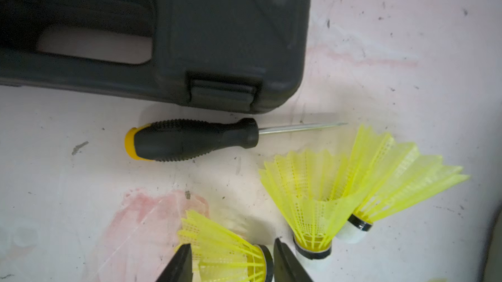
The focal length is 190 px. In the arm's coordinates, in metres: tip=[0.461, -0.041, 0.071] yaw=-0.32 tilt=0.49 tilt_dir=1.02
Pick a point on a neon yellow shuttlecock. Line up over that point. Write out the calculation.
Neon yellow shuttlecock: pixel (236, 266)
Where the gripper would land: (225, 218)
Gap right in the image ≈ 0.004 m
Gap up in the image ≈ -0.018 m
Image right, in the arm's axes = (cos(yaw), sin(yaw)) = (cos(-0.32), sin(-0.32)) = (0.949, -0.315)
Image up, in the arm's axes = (-sin(yaw), cos(yaw)) = (0.315, 0.949)
Move = gap right * image right + gap up * image up = 0.004 * (0.949, -0.315) + (-0.018) * (0.315, 0.949) = (-0.002, -0.018) m
New position = tip + move = (0.461, -0.041) + (-0.002, -0.018) = (0.459, -0.059) m
Length of the move = sqrt((-0.002)^2 + (-0.018)^2) = 0.018 m
Lined up already (within 0.02 m)? 0.018 < 0.02, so yes
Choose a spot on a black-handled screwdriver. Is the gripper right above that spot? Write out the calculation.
Black-handled screwdriver: pixel (178, 139)
Where the gripper would land: (225, 218)
Gap right in the image ≈ -0.032 m
Gap up in the image ≈ 0.057 m
Image right, in the arm's axes = (cos(yaw), sin(yaw)) = (cos(-0.32), sin(-0.32)) = (0.949, -0.315)
Image up, in the arm's axes = (-sin(yaw), cos(yaw)) = (0.315, 0.949)
Move = gap right * image right + gap up * image up = -0.032 * (0.949, -0.315) + 0.057 * (0.315, 0.949) = (-0.012, 0.064) m
New position = tip + move = (0.461, -0.041) + (-0.012, 0.064) = (0.449, 0.023) m
Length of the move = sqrt((-0.012)^2 + 0.064^2) = 0.065 m
Lined up (within 0.02 m)? 0.065 >= 0.02, so no
